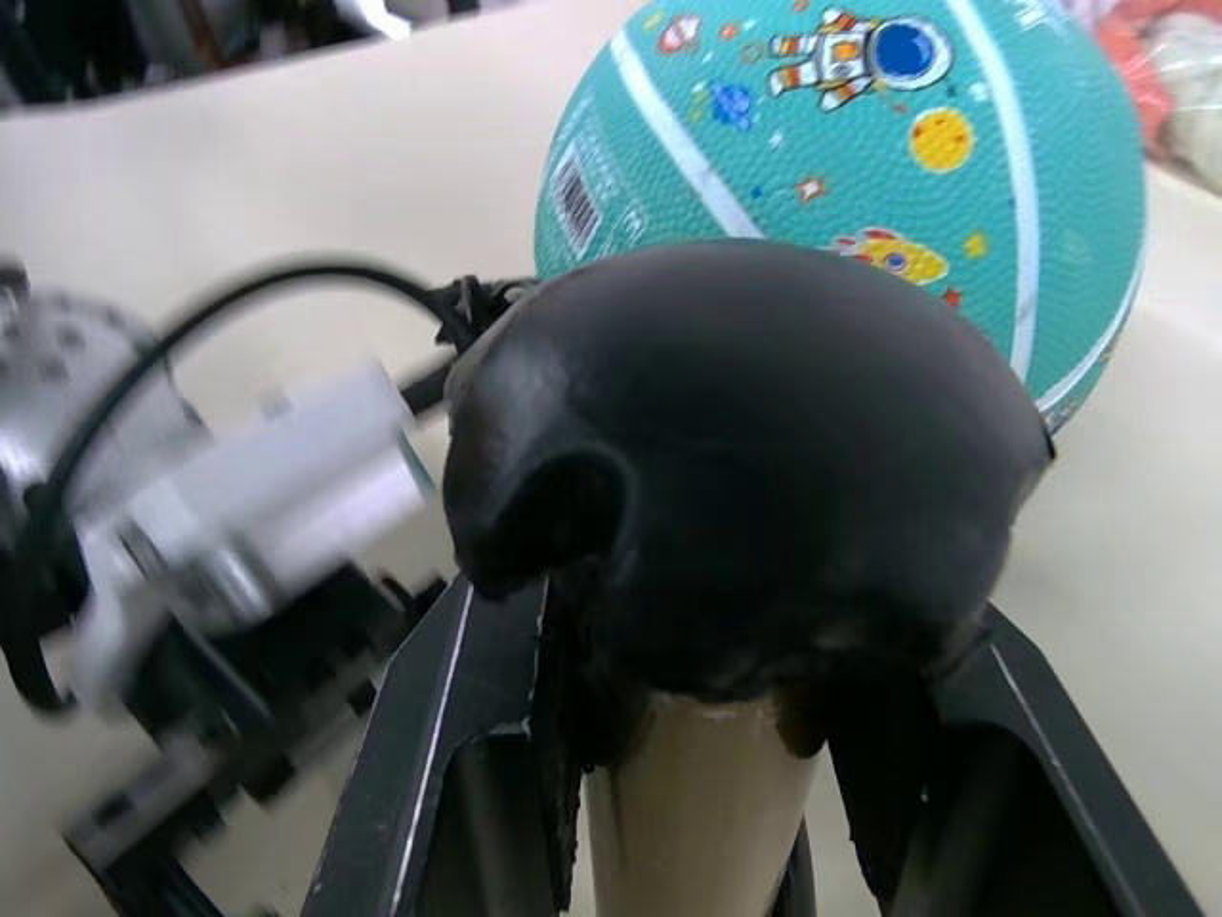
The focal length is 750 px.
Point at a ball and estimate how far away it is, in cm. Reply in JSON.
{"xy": [948, 144], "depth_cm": 15.8}
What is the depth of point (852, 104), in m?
0.160
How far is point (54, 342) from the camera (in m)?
0.188
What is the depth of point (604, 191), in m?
0.183
